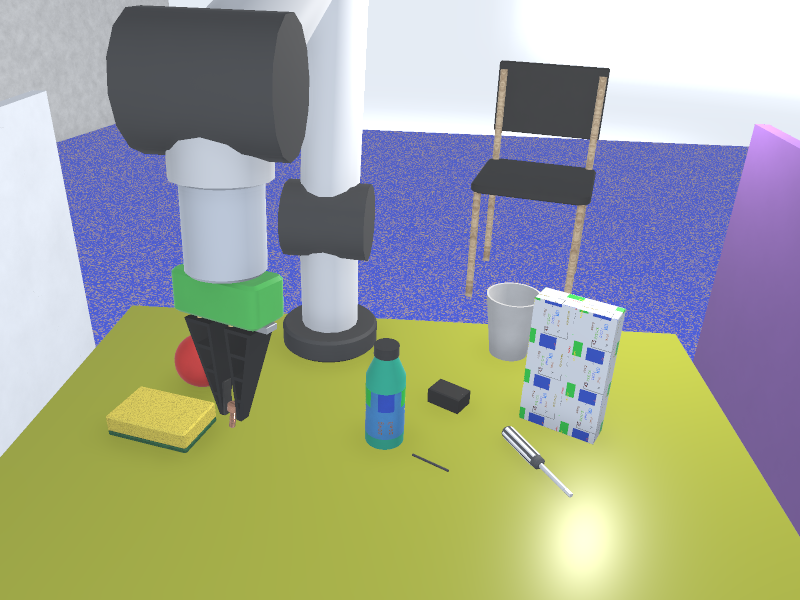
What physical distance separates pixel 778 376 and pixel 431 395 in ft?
1.45

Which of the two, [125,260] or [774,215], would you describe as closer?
[774,215]

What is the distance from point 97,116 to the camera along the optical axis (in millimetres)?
4977

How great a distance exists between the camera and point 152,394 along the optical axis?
0.88 metres

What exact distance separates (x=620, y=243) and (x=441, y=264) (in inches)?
36.71

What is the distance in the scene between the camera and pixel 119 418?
2.733ft

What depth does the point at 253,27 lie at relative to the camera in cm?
47.6

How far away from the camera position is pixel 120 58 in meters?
0.48

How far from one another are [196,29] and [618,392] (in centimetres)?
73.3

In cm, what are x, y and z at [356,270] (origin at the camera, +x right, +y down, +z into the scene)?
(-6.3, -4.3, 101.1)

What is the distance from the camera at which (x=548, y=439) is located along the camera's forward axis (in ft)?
2.85

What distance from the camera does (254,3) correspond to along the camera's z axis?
21.66 inches

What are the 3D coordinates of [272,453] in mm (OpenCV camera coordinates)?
(-152, 183, 828)

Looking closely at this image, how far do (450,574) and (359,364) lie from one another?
393mm

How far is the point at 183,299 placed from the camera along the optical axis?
1.913 ft

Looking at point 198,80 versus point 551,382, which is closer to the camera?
point 198,80

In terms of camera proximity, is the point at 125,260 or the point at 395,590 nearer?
the point at 395,590
